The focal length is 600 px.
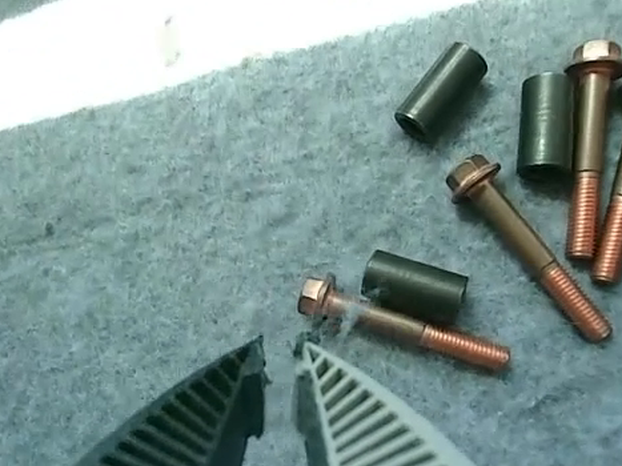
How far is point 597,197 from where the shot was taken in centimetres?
21.1

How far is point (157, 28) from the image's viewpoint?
0.28 m

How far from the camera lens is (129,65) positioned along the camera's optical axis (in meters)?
0.27

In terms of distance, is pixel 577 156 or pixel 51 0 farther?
pixel 51 0

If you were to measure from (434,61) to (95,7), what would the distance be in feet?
0.53

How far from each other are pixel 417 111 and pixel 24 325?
185mm

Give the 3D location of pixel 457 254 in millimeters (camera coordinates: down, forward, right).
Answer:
(8, 223, 54)

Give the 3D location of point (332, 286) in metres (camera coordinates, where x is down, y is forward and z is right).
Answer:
(0.020, 0.220, 0.008)

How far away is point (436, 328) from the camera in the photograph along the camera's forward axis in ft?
0.69

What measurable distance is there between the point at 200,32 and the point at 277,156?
0.234ft

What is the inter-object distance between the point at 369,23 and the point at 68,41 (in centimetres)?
14.2

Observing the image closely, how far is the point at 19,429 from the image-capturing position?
0.791ft

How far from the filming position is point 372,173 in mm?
236

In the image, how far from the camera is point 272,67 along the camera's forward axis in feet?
0.84

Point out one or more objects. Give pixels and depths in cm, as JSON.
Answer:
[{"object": "carpet", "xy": [57, 288], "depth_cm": 25.3}, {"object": "bolts", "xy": [406, 324], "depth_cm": 21.2}, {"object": "sleeves", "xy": [442, 92], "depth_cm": 22.3}]

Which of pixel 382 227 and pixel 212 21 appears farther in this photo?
pixel 212 21

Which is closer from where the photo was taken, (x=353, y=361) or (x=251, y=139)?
(x=353, y=361)

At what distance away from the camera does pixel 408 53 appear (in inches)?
9.68
